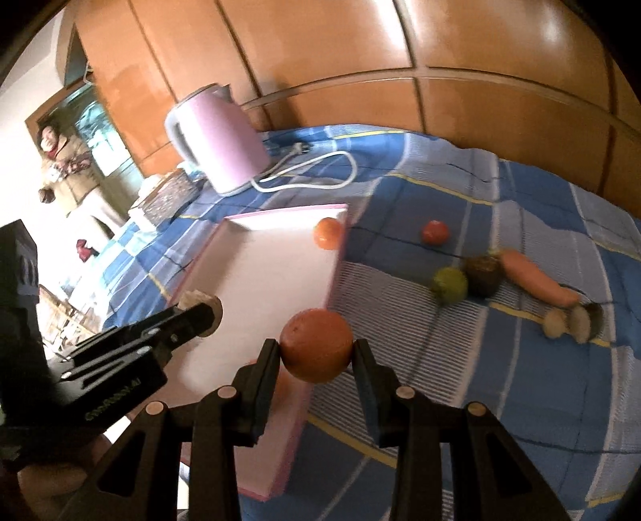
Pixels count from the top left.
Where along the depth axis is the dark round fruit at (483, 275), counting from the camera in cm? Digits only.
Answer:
18.2
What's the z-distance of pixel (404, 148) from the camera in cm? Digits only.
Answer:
37.3
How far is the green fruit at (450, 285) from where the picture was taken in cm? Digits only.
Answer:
18.3
